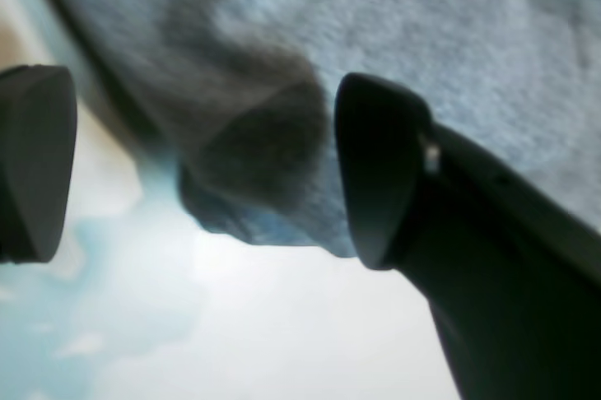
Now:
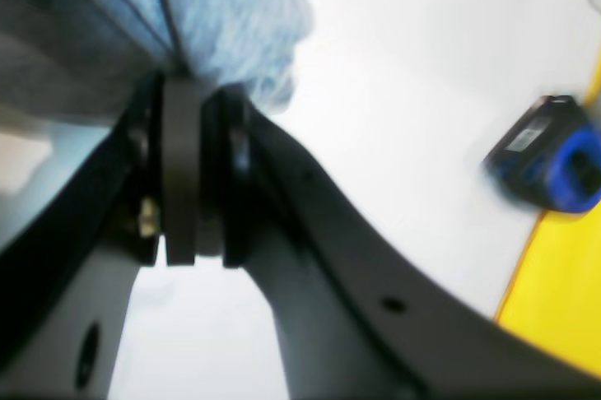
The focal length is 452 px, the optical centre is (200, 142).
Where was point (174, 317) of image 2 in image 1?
out of view
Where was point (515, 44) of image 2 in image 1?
out of view
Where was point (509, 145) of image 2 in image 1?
out of view
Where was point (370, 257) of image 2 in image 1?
on the gripper
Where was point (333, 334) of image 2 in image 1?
on the gripper
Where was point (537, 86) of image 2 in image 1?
out of view
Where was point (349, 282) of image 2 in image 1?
on the gripper
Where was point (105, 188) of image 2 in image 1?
on the gripper
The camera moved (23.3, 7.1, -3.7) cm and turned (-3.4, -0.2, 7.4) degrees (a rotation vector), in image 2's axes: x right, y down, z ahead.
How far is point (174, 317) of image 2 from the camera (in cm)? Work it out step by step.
Match in image 1: out of view, so can't triangulate
Estimated depth ≈ 30.6 cm
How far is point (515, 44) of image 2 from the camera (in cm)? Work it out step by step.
Match in image 1: out of view, so can't triangulate
Estimated depth ≈ 37.1 cm
